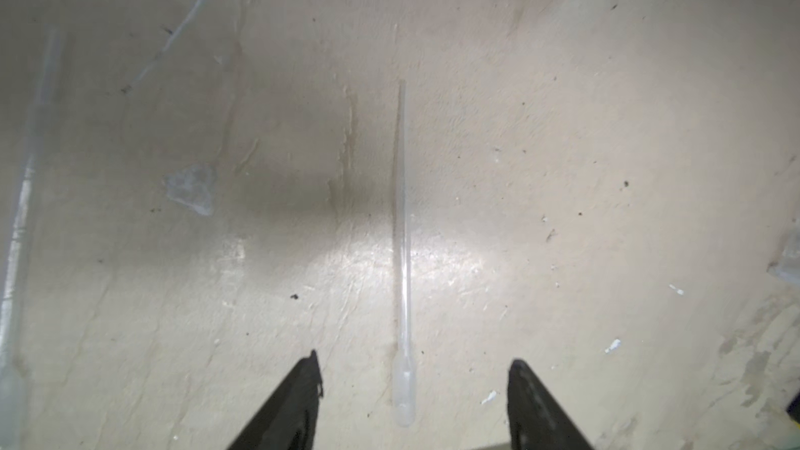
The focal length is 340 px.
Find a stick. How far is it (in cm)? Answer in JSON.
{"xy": [402, 209], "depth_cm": 14.1}
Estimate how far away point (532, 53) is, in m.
0.14
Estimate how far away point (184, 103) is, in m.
0.11
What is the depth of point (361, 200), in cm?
13.5
